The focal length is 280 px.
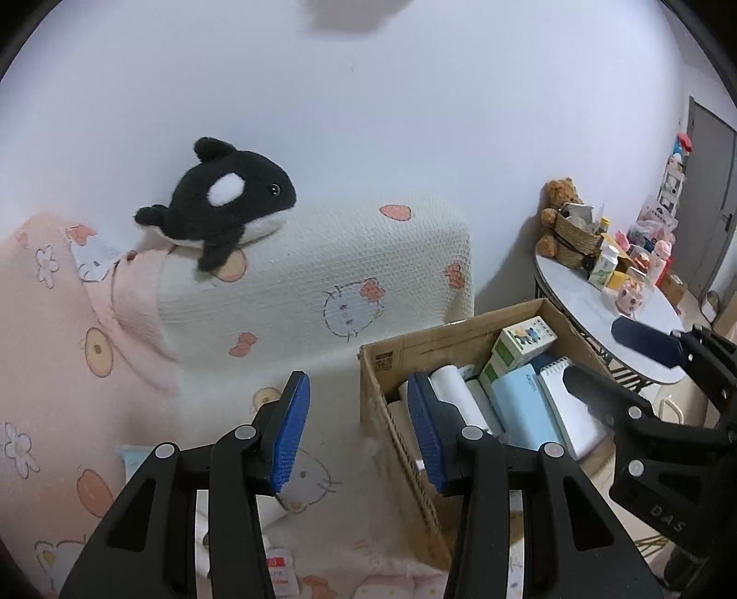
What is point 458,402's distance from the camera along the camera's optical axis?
12.39 inches

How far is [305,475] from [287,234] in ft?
1.149

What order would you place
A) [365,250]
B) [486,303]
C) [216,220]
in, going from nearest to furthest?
[216,220], [365,250], [486,303]

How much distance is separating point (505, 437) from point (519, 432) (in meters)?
0.035

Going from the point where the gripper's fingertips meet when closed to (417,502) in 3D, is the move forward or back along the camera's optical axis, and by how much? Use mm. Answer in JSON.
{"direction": "forward", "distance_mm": 52}

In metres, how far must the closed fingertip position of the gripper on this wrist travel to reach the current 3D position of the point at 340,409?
0.340

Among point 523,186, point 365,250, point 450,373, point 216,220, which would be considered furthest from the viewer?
point 523,186

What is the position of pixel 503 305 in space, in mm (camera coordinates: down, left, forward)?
(-2, -518, 957)

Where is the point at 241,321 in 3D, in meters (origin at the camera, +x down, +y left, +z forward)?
(0.023, 0.180, 0.393)

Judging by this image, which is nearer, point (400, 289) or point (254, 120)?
point (254, 120)

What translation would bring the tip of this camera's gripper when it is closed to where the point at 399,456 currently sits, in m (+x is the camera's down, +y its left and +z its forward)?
(0.092, -0.031, 0.082)

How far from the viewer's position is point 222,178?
0.285m

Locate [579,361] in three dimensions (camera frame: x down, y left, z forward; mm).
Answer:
(77, -301, 302)

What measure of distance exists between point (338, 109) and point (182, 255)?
0.317 metres

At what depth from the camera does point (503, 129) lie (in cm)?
48.2

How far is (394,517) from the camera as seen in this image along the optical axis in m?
0.314

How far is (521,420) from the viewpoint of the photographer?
0.285 m

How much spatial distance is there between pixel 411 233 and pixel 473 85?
345 mm

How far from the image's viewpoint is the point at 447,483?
6.4 cm

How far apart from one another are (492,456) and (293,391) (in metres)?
0.075

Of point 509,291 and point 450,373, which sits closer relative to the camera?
point 450,373

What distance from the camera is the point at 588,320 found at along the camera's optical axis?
50.7 cm

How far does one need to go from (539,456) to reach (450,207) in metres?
0.468

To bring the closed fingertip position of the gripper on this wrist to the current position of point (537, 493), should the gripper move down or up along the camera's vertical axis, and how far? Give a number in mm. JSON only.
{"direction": "down", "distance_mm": 20}

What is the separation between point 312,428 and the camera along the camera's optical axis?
0.415 metres

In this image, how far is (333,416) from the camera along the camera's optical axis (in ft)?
1.415
